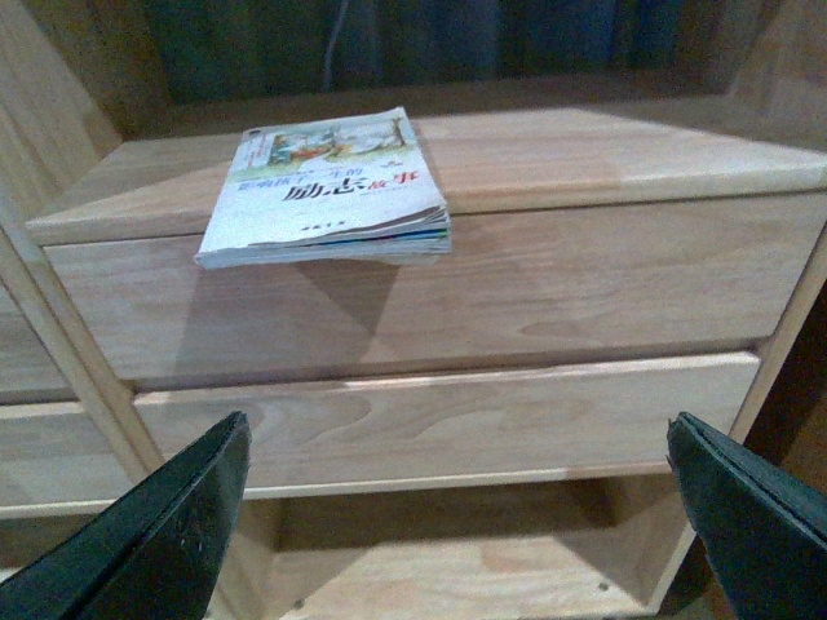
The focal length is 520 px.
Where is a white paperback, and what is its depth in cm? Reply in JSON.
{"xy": [328, 181], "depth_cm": 33.6}
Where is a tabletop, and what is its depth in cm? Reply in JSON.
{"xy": [580, 144], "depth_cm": 40.2}
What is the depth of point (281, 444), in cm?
49.9
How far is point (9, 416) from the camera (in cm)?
46.5
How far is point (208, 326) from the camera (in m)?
0.406
